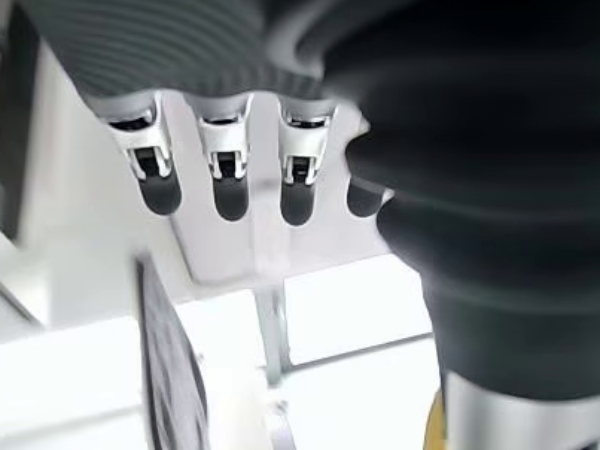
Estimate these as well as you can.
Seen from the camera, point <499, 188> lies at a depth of 0.06 meters.
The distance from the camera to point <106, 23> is 0.08 meters.
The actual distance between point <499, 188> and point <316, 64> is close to 0.03 meters.
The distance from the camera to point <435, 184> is 0.06 meters.
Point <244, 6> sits 0.07 meters from the camera.
